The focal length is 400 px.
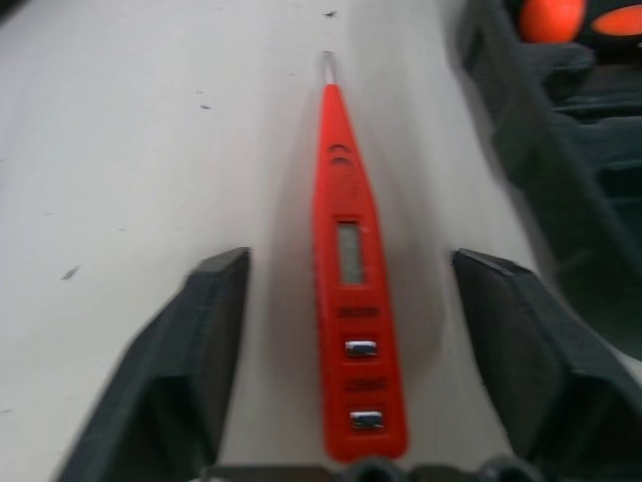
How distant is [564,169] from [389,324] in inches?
2.13

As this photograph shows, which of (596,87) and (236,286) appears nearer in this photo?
(236,286)

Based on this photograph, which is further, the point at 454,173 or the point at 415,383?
the point at 454,173

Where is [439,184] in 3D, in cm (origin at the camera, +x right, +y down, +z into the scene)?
(3.5, -1.7, 11.6)

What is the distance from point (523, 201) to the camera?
116 mm

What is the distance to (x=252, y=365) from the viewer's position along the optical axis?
91 millimetres

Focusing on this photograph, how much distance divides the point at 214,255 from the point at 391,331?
0.048 m

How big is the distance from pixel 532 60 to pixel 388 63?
0.045 m

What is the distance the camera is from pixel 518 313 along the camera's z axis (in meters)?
0.071

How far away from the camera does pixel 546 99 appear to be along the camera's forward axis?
0.100 m

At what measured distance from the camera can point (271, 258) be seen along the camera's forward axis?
103 millimetres

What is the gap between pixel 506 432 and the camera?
2.87 inches

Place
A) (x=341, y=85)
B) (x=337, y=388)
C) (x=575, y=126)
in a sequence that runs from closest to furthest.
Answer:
1. (x=337, y=388)
2. (x=575, y=126)
3. (x=341, y=85)

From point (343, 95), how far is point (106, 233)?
80 mm

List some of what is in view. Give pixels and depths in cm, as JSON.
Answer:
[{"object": "slim all-orange tester screwdriver", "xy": [348, 302], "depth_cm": 8.7}]

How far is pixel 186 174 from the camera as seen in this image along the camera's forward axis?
0.365 ft

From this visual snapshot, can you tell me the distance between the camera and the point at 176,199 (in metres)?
0.108

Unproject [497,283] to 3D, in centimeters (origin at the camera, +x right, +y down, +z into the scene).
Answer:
(3.6, 0.8, 8.0)
